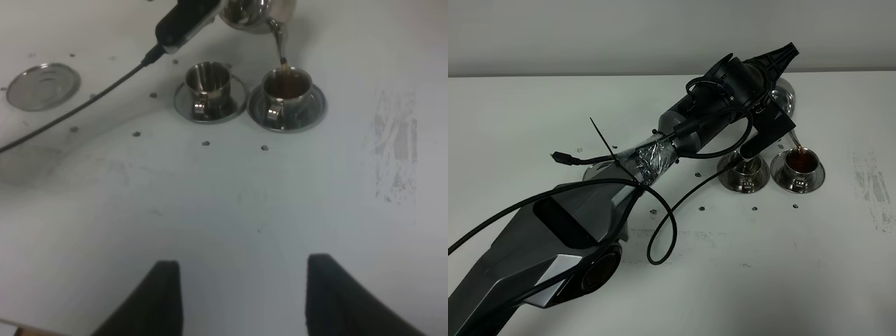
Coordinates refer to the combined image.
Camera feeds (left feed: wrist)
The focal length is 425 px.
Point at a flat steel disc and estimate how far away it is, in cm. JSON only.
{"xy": [42, 85], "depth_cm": 58.7}
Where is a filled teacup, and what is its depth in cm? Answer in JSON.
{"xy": [286, 90], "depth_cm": 50.8}
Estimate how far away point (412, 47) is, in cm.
58.0
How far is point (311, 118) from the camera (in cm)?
49.8
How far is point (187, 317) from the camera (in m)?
0.366
